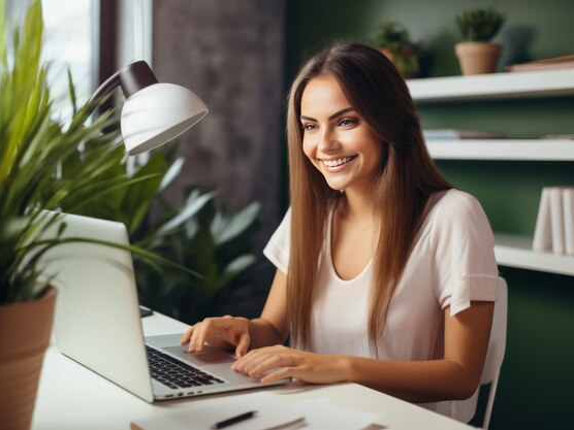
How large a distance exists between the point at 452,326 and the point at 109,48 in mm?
2399

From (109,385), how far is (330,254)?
722mm

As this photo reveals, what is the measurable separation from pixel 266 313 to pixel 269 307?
0.7 inches

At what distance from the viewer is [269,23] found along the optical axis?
376cm

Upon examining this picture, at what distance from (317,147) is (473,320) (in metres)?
0.54

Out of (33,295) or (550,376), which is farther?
(550,376)

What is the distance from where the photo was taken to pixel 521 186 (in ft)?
9.41

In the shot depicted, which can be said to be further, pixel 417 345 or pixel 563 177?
pixel 563 177

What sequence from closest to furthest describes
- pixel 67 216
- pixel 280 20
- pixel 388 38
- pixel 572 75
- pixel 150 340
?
pixel 67 216
pixel 150 340
pixel 572 75
pixel 388 38
pixel 280 20

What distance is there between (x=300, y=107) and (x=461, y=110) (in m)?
1.40

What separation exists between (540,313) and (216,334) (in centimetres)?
173

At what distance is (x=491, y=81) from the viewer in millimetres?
2683

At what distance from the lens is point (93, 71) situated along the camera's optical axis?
3.36m

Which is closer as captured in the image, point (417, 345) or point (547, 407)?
point (417, 345)

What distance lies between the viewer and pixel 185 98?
4.27 feet

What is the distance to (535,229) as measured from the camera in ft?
9.25

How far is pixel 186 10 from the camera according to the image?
11.3 ft

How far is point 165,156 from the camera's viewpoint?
10.6 feet

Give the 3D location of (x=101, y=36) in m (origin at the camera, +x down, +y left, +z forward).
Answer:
(-0.81, 0.84, 3.38)

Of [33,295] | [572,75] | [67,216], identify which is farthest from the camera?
[572,75]

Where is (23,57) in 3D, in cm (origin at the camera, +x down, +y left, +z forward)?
(-18, 29, 83)

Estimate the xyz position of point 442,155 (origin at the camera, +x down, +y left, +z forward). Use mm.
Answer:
(-228, -592, 2867)

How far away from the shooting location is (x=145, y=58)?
3354 mm
